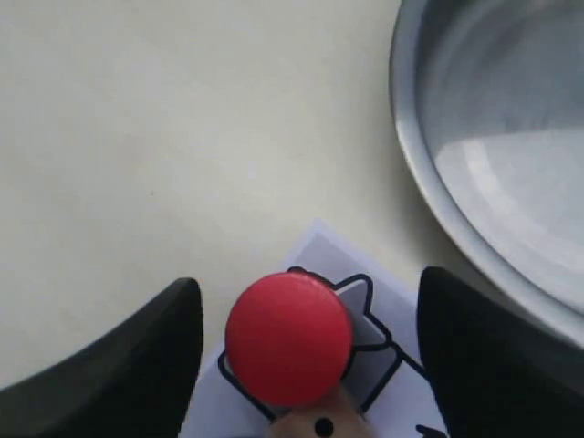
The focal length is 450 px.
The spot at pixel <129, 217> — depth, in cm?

19.2 centimeters.

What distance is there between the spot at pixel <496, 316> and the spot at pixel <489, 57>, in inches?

5.1 inches.

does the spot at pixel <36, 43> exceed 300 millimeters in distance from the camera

No.

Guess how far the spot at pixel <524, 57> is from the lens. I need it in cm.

18.2 centimeters.

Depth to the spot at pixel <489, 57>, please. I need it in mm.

182 millimeters.

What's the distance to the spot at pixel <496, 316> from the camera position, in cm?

8.8 centimeters.

